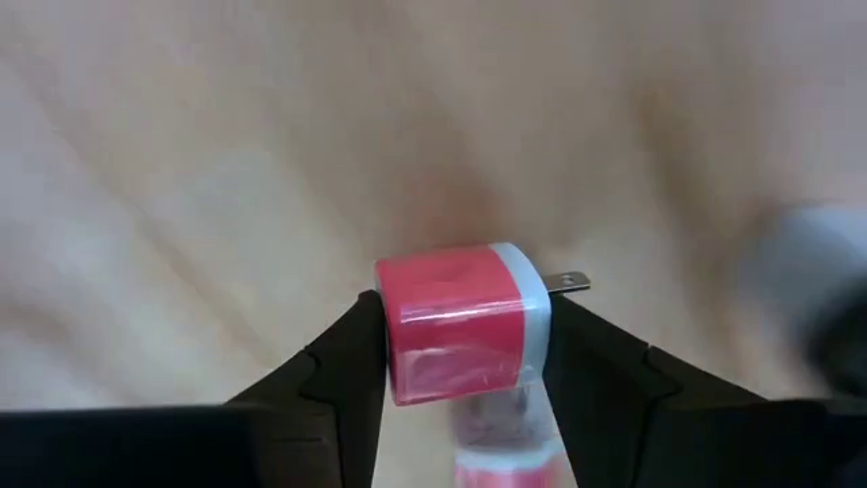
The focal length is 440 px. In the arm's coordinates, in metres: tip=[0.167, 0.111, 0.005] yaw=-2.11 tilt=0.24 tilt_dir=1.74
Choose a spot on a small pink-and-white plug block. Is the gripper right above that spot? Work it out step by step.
Small pink-and-white plug block: at (462, 323)
Where the gripper would land: (473, 316)
Gap right in the picture ~ -0.001 m
Gap up in the picture ~ 0.012 m
Picture right, in the arm's axes = (cos(yaw), sin(yaw)) = (cos(-2.11), sin(-2.11)) = (-0.513, -0.858)
Picture up, in the arm's axes = (-sin(yaw), cos(yaw)) = (0.858, -0.513)
Move = gap right * picture right + gap up * picture up = -0.001 * (-0.513, -0.858) + 0.012 * (0.858, -0.513) = (0.011, -0.005) m
New position = tip + move = (0.167, 0.111) + (0.011, -0.005) = (0.178, 0.106) m
Length of the move = sqrt(0.011**2 + (-0.005)**2) = 0.012 m
Lined up (within 0.02 m)? 0.012 < 0.02, so yes
